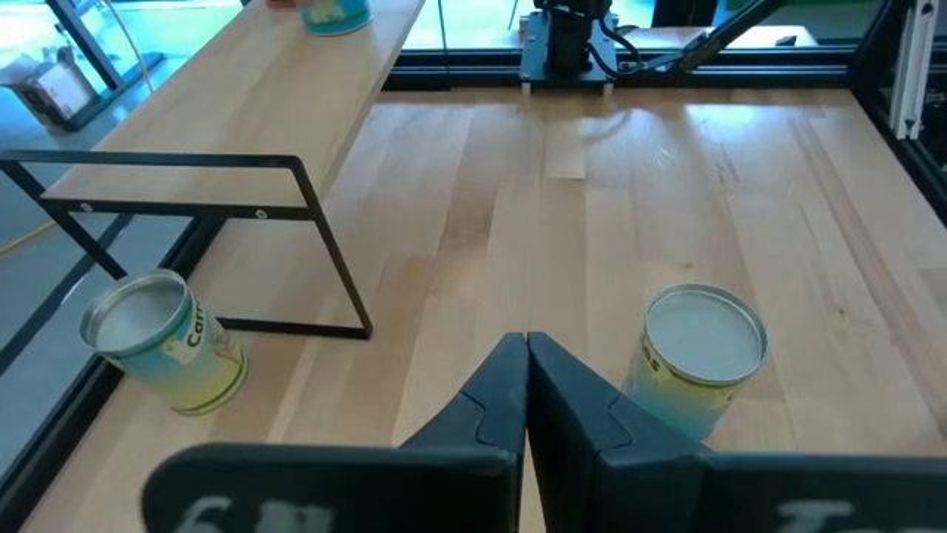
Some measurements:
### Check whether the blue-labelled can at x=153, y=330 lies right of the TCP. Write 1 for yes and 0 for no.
0

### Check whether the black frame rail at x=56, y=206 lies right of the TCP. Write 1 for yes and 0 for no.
0

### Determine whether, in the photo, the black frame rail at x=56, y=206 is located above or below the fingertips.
Above.

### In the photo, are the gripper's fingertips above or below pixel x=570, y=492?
Above.

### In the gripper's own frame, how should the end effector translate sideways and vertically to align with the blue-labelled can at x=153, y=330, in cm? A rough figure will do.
23 centimetres to the left / 9 centimetres down.

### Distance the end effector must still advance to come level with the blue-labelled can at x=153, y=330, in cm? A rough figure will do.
19 centimetres.

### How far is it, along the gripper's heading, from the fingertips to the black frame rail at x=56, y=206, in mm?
223 millimetres.

